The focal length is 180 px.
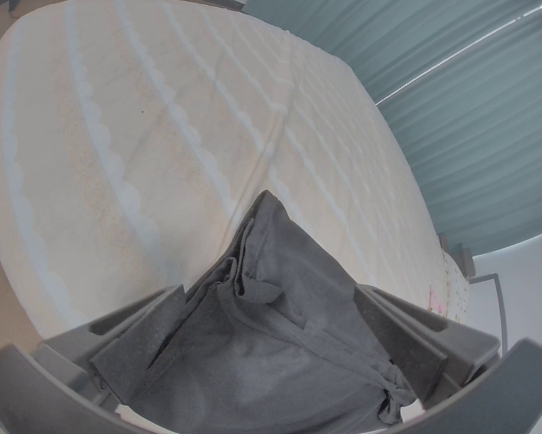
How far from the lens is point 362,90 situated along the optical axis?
2.750 feet

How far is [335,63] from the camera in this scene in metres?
0.663

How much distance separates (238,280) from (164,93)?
0.630ft

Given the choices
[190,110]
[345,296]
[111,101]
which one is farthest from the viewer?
[345,296]

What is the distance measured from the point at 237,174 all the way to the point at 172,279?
11.2 cm

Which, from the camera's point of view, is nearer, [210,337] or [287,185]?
[210,337]

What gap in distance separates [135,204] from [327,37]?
6.121ft

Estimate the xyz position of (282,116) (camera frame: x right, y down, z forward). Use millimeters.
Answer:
(16, -144, 244)

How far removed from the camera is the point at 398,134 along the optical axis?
121.7 cm

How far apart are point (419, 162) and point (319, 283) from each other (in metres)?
1.633

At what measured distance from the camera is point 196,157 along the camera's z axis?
0.156m

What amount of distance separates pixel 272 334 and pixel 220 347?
46 millimetres

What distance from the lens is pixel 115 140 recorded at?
0.111 metres

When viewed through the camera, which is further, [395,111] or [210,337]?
[395,111]

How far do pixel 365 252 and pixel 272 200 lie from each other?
0.733 ft

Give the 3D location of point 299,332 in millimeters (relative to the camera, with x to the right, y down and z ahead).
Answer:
(26, 108, 159)

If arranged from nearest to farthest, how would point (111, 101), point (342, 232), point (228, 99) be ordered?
point (111, 101)
point (228, 99)
point (342, 232)

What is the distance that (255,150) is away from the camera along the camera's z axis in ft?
0.665

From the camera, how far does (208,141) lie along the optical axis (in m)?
0.167

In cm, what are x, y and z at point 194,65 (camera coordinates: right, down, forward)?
(-9.7, -19.1, 17.9)

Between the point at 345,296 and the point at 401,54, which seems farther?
the point at 401,54

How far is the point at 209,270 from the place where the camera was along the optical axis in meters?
0.140

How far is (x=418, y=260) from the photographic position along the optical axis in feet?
1.841
